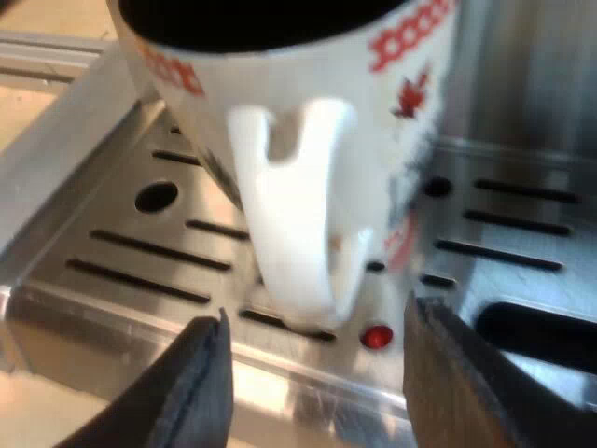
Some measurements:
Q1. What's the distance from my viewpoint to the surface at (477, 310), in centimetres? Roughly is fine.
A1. approx. 18 cm

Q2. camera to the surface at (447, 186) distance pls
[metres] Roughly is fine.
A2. approx. 0.22 m

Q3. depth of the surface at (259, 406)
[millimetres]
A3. approx. 180 mm

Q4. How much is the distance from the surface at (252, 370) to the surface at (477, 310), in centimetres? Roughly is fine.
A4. approx. 8 cm

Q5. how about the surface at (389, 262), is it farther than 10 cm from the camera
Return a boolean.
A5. true

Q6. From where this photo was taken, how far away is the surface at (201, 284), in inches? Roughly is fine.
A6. approx. 8 in

